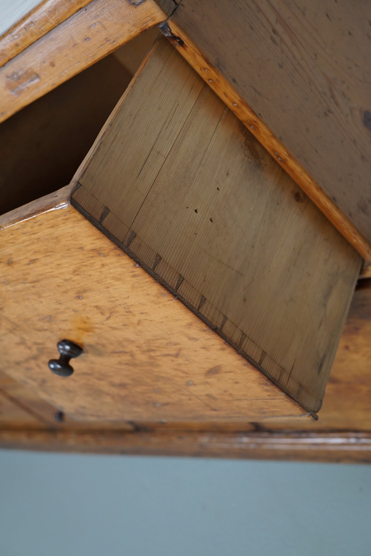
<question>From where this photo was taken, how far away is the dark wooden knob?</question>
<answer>The dark wooden knob lies at roughly 543 millimeters from the camera.</answer>
